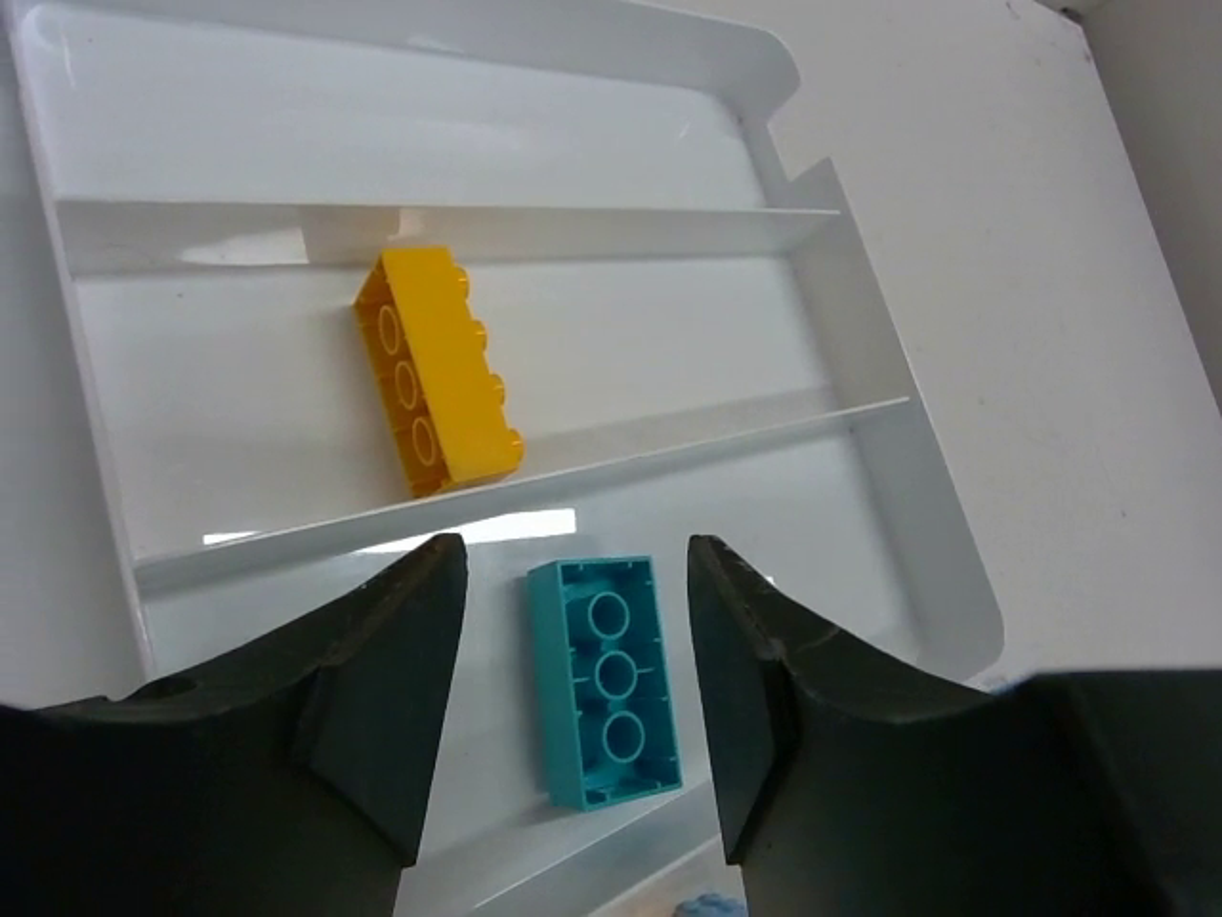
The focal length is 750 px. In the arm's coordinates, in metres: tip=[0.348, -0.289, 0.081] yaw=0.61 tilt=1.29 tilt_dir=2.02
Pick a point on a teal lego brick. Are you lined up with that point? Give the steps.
Teal lego brick: pixel (600, 658)
Where the gripper would land if it went straight down: (468, 606)
Error right in the picture ≈ 0.030 m
Error up in the picture ≈ -0.015 m
Picture right, in the arm's axes = (cos(yaw), sin(yaw)) = (cos(0.61), sin(0.61)) = (0.820, 0.573)
Picture up, in the arm's axes = (-sin(yaw), cos(yaw)) = (-0.573, 0.820)
Move = error right · picture right + error up · picture up = 0.030 · (0.820, 0.573) + (-0.015) · (-0.573, 0.820) = (0.033, 0.005) m
New position = tip + move = (0.348, -0.289) + (0.033, 0.005) = (0.381, -0.284) m
Distance to move = √(0.033² + 0.005²) = 0.033 m
Lined up (within 0.02 m)? 0.033 ≥ 0.02, so no
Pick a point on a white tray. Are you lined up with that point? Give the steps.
White tray: pixel (694, 344)
Where the gripper would land if it went straight down: (468, 606)
Error right in the picture ≈ 0.079 m
Error up in the picture ≈ 0.103 m
Picture right, in the arm's axes = (cos(yaw), sin(yaw)) = (cos(0.61), sin(0.61)) = (0.820, 0.573)
Picture up, in the arm's axes = (-sin(yaw), cos(yaw)) = (-0.573, 0.820)
Move = error right · picture right + error up · picture up = 0.079 · (0.820, 0.573) + 0.103 · (-0.573, 0.820) = (0.006, 0.130) m
New position = tip + move = (0.348, -0.289) + (0.006, 0.130) = (0.354, -0.159) m
Distance to move = √(0.006² + 0.130²) = 0.130 m
Lined up (within 0.02 m)? 0.130 ≥ 0.02, so no
